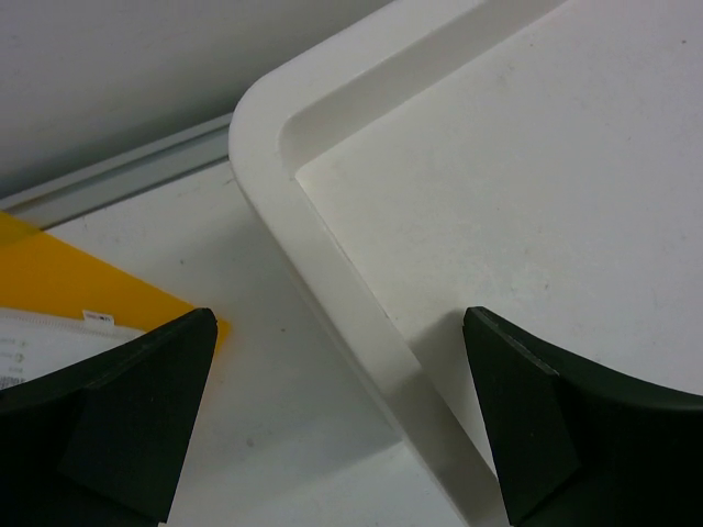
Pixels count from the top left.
(1) Can you tell how far the surface at (112, 474) is from the camera? A rough figure will do.
Solution: Approximately 3 in
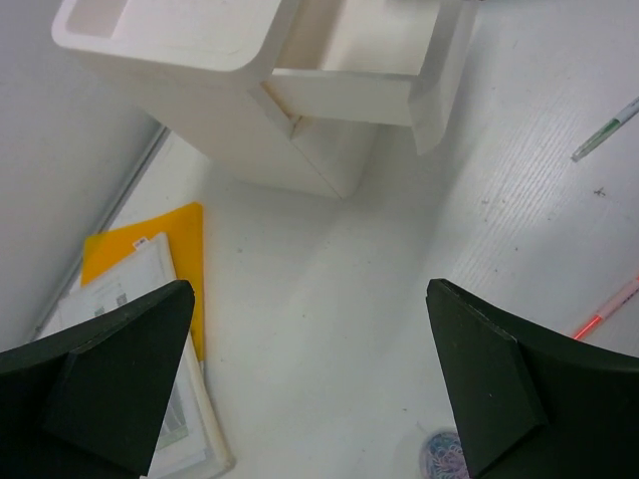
(2) Can you tell how far the surface at (158, 243) is from the camera? A rough figure will do.
Solution: Approximately 22 in
